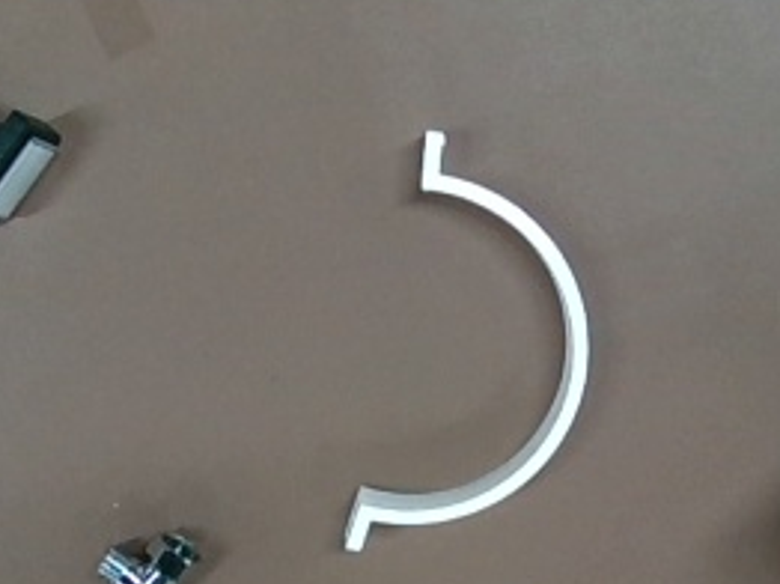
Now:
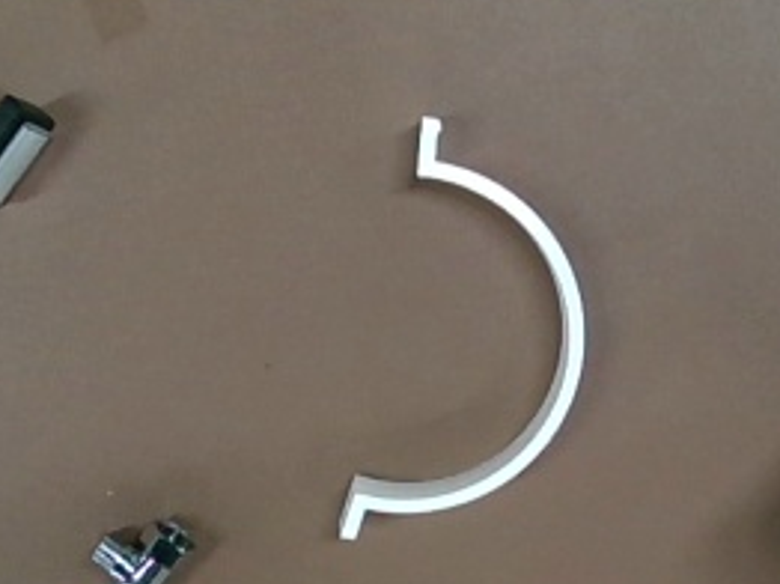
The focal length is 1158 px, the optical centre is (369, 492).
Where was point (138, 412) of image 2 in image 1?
[144, 425]
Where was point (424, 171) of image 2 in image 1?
[428, 184]
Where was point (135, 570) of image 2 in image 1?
[141, 582]
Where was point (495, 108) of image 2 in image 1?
[499, 122]
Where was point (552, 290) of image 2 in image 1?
[556, 302]
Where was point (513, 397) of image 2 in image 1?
[517, 409]
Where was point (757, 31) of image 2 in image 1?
[759, 44]
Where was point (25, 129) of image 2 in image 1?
[32, 144]
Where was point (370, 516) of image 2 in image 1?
[375, 528]
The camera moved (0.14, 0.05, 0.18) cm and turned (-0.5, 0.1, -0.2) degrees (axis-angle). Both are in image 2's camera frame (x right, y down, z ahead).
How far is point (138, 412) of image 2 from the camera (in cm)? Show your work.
In image 1: (144, 425)
Lens distortion: small
Corrected for the turn = (144, 425) rotated by (0.5, -0.1, 0.2) degrees = (142, 414)
Shift in x = 142 - 138 = 4 px, too small to triangulate
Depth by eye ≈ 54.9 cm
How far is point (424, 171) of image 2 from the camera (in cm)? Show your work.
In image 1: (428, 184)
Lens distortion: small
Corrected for the turn = (428, 184) rotated by (0.5, -0.1, 0.2) degrees = (427, 173)
Shift in x = 427 - 424 = 3 px, too small to triangulate
Depth by eye ≈ 50.7 cm
